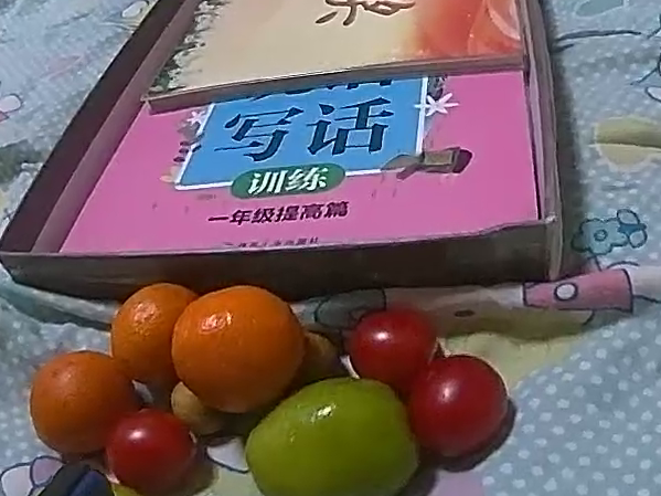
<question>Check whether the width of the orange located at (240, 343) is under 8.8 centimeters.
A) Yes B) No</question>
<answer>A) Yes</answer>
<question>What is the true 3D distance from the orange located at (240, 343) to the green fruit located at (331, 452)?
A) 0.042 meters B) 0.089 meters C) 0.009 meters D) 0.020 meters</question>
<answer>A) 0.042 meters</answer>
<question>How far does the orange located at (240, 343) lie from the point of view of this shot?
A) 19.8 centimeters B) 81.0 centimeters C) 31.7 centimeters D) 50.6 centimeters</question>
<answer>A) 19.8 centimeters</answer>
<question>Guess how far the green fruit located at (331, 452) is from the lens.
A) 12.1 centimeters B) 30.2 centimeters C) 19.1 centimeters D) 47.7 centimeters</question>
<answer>C) 19.1 centimeters</answer>
